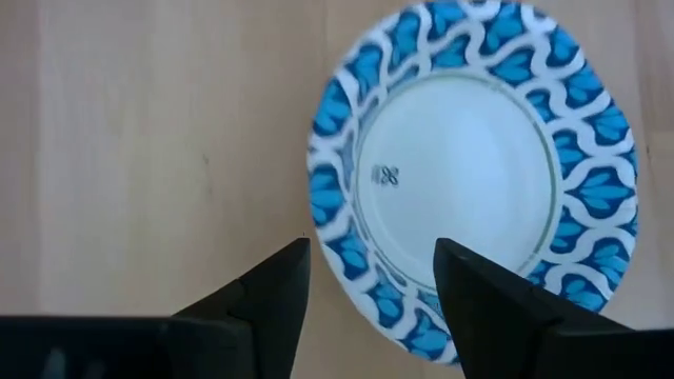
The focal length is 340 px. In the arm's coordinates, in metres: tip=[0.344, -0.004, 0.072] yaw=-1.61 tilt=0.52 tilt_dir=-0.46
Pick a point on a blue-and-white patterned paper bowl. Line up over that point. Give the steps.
Blue-and-white patterned paper bowl: at (471, 141)
Where the gripper would land: (345, 248)
Error right in the image ≈ 0.089 m
Error up in the image ≈ 0.062 m
Image right, in the arm's axes = (cos(yaw), sin(yaw)) = (cos(-1.61), sin(-1.61)) = (-0.039, -0.999)
Image up, in the arm's axes = (-sin(yaw), cos(yaw)) = (0.999, -0.039)
Move = error right × image right + error up × image up = 0.089 × (-0.039, -0.999) + 0.062 × (0.999, -0.039) = (0.058, -0.091) m
Goal = tip + move = (0.344, -0.004) + (0.058, -0.091) = (0.402, -0.095) m
Length of the move = √(0.058² + (-0.091)²) = 0.108 m
Lined up before the move (within 0.02 m)? 0.108 ≥ 0.02, so no
